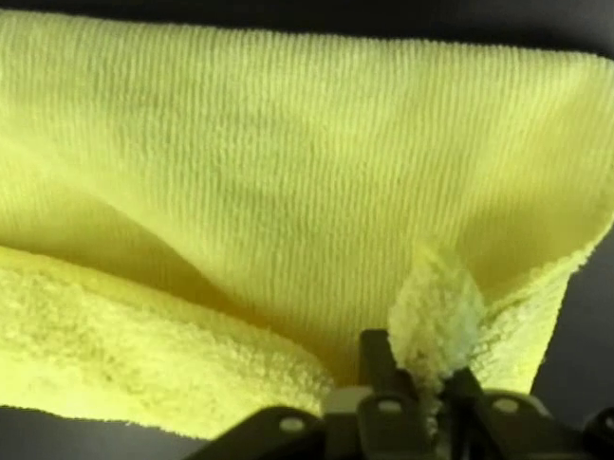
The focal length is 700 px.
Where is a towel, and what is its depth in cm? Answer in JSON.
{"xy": [78, 217], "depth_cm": 19.2}
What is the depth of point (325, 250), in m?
0.186
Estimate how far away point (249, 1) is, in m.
0.170
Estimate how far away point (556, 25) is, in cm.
16.8
